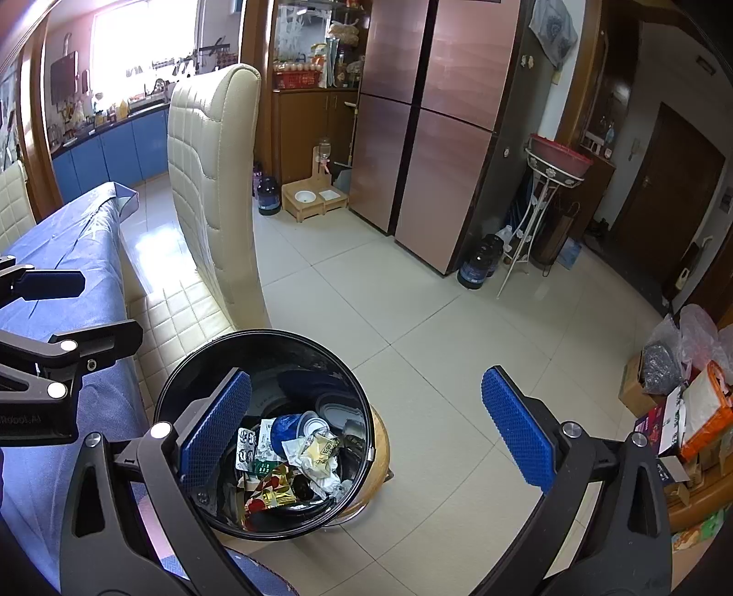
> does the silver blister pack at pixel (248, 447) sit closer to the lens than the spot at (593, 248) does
Yes
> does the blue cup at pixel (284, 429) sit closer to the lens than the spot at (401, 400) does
Yes
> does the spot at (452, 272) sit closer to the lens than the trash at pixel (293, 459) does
No
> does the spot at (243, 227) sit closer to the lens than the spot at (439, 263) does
Yes
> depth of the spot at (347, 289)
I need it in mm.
1348 mm
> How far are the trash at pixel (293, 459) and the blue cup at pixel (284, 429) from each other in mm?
49 mm
